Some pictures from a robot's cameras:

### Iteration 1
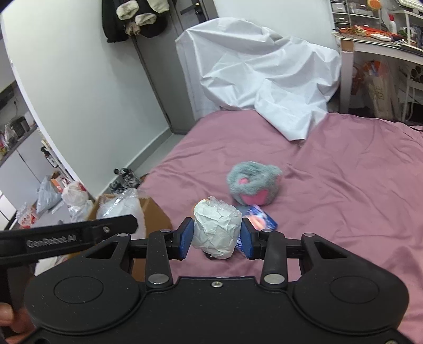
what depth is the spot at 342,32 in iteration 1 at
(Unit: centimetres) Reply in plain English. The estimated depth of the spot at 342,32 in iteration 1 from the camera is 47.1 cm.

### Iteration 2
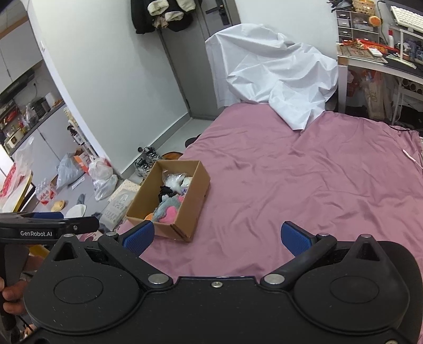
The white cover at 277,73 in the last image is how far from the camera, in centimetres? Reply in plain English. The image puts the white cover at 277,73 in the last image at a depth of 81.5 cm.
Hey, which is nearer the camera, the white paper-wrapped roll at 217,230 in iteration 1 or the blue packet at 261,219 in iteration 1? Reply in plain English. Between the blue packet at 261,219 in iteration 1 and the white paper-wrapped roll at 217,230 in iteration 1, the nearer to the camera turns out to be the white paper-wrapped roll.
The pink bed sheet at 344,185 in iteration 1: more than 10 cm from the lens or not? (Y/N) Y
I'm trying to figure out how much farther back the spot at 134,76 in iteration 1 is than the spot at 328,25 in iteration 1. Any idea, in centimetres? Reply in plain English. The front-to-back separation from the spot at 328,25 in iteration 1 back to the spot at 134,76 in iteration 1 is 69.9 cm.
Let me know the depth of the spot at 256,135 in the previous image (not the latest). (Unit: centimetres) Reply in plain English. The distance from the camera to the spot at 256,135 in the previous image (not the latest) is 51.2 cm.
